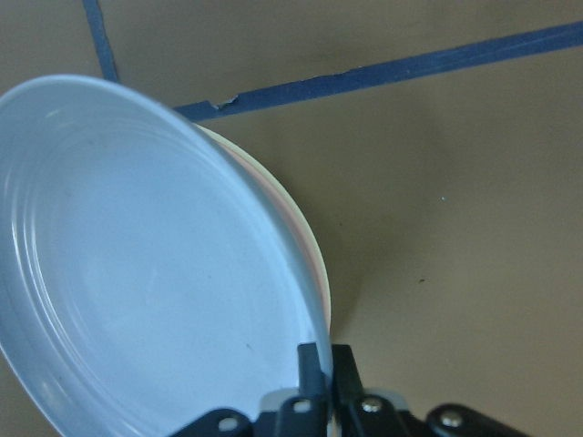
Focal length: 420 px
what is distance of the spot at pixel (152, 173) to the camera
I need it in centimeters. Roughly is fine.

18

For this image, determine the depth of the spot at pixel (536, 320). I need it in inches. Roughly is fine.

9

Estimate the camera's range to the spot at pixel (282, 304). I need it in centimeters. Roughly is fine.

17

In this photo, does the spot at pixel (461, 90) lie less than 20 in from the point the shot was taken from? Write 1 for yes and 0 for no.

1

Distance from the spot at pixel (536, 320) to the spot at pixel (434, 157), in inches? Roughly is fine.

4

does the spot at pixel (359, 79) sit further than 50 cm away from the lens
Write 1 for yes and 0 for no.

0

